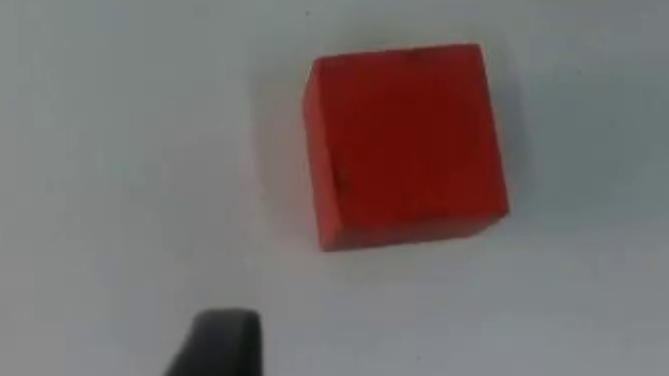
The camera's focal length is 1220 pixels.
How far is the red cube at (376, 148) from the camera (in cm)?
35.6
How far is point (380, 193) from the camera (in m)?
0.331
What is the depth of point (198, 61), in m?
0.392
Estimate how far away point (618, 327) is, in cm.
37.4
